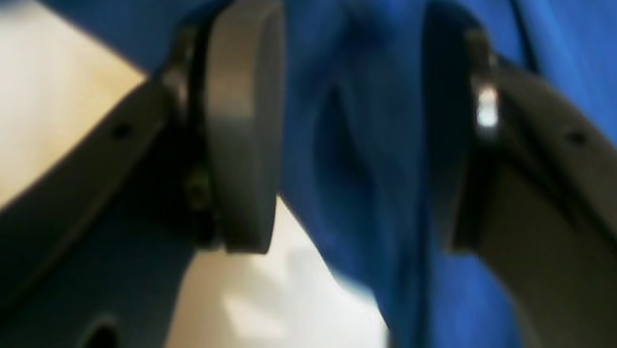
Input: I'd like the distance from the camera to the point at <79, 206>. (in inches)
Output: The depth is 2.8 in.
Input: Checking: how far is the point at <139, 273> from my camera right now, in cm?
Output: It's about 8.2 cm away.
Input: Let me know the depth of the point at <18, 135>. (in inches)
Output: Roughly 7.4 in.
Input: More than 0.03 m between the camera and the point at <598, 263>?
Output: yes
